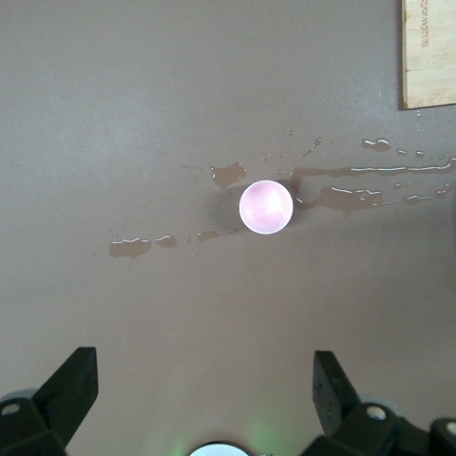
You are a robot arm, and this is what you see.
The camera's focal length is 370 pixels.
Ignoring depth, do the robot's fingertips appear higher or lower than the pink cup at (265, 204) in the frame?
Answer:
lower
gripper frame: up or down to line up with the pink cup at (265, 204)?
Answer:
up
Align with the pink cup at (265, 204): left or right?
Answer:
right
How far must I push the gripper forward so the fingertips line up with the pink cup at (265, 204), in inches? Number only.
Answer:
15.2
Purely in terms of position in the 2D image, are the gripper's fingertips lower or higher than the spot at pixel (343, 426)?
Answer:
higher
